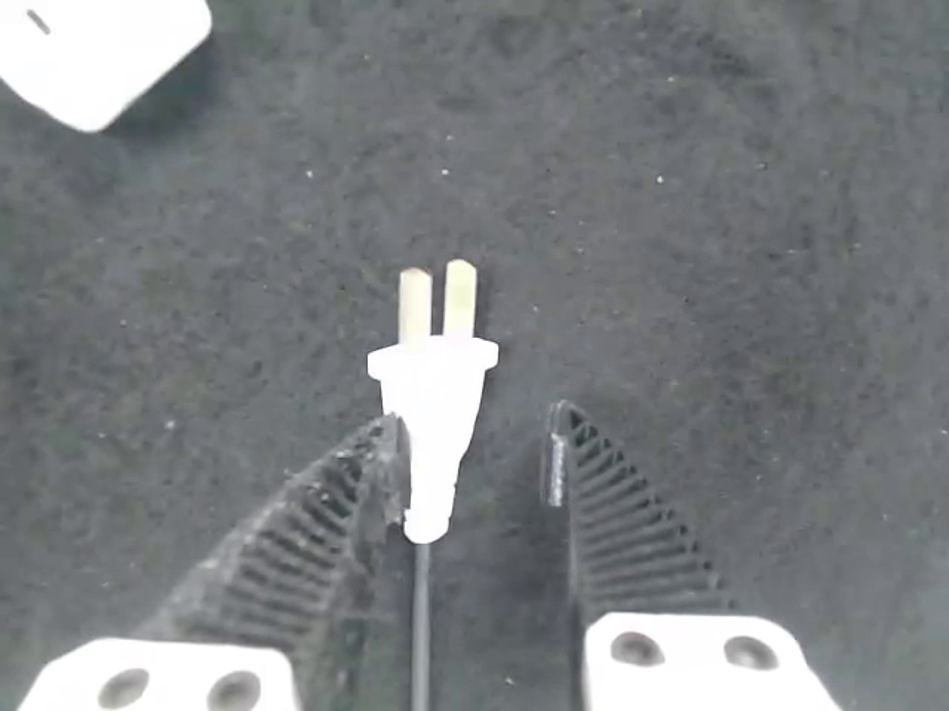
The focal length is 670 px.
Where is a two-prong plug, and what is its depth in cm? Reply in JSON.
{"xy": [433, 391], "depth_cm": 11.7}
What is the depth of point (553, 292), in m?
0.132
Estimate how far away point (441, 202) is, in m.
0.125
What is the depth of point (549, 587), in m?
0.141
